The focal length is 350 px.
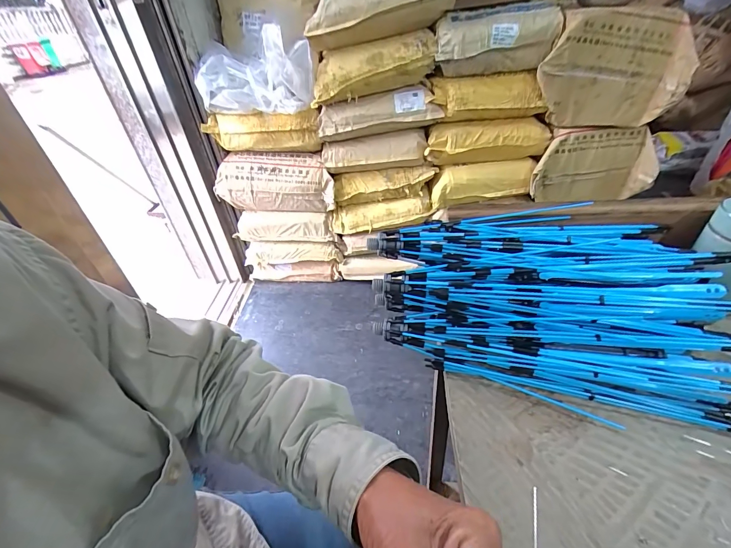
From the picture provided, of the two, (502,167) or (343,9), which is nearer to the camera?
(343,9)

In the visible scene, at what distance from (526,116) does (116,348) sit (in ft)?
4.389

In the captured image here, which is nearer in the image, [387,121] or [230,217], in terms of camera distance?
[387,121]

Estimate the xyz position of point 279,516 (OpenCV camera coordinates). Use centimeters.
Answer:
(-10.6, 29.8, 43.0)

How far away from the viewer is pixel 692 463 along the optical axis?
27.5cm

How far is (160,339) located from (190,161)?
1285 millimetres

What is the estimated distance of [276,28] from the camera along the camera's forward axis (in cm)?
99.3

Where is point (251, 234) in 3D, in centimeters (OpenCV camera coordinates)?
(-47.5, -16.4, 146.4)

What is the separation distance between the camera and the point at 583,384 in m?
0.319

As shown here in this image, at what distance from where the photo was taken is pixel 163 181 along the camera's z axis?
1.348m

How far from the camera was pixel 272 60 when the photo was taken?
42.93 inches

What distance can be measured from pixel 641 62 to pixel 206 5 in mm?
1440

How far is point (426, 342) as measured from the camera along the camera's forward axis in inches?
13.97

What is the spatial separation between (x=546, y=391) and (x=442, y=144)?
1094 mm

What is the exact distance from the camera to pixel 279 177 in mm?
1333

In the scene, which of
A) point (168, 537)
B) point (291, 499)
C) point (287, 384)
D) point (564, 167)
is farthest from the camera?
point (564, 167)

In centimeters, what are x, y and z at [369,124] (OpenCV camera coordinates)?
(1.6, -51.9, 122.1)

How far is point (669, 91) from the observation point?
103.8cm

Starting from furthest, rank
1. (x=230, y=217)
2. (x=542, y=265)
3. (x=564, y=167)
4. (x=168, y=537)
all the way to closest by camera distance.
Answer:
(x=230, y=217) > (x=564, y=167) > (x=542, y=265) > (x=168, y=537)

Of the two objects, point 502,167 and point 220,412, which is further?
point 502,167

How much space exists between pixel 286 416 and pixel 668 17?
1440 mm

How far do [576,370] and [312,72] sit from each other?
117.8 centimetres

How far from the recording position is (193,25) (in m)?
1.160
